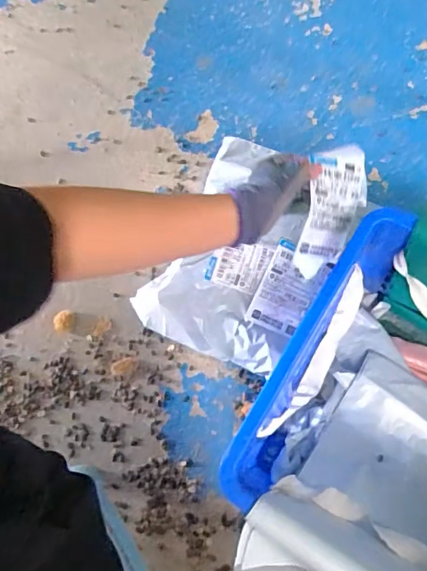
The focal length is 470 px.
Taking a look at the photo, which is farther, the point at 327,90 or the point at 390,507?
the point at 327,90

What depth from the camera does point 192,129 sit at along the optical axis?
3.012 feet

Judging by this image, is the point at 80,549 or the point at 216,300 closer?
the point at 80,549

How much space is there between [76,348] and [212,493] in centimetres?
31.2

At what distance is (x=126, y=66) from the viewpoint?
3.234 feet

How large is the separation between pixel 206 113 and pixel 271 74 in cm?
15.6

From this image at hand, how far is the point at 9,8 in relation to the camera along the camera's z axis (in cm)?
109.1

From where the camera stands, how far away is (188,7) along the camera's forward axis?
1.010m

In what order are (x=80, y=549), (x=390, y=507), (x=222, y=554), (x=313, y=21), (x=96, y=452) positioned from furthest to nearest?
(x=313, y=21) → (x=96, y=452) → (x=222, y=554) → (x=390, y=507) → (x=80, y=549)

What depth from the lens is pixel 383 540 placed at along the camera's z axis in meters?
0.543

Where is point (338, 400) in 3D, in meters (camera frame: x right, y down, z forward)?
(0.179, 0.159, 0.658)

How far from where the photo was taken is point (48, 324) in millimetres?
827

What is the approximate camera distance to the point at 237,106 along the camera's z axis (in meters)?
0.915

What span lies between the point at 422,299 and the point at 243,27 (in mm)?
703

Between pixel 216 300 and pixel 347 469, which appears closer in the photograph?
pixel 347 469

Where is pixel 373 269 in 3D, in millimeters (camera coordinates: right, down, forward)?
(234, -25, 660)

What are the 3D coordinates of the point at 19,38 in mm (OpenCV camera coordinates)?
(-408, -533, 1051)

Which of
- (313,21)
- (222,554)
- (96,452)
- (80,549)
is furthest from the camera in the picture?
(313,21)

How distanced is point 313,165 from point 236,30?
1.822 feet

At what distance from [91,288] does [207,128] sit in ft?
1.226

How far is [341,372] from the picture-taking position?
2.152 ft

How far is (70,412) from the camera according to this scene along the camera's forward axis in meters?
0.780

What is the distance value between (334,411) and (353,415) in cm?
2.7
